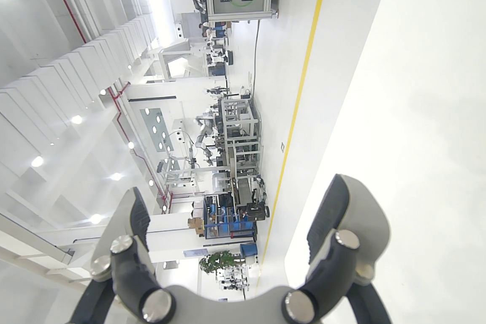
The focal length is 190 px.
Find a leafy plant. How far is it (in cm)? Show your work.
Position in the image: (216, 262)
Edge pixels: (201, 270), (232, 254)
Span in pixels = √((232 - 201)² + (270 - 254)²) = 35 px
Real span ≈ 111.0 cm
Distance = focal length · real span / span in pixels = 190 · 111.0 / 35 = 602.6 cm
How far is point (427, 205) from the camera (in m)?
0.217
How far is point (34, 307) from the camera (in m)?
3.864
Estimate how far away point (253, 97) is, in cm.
427.6
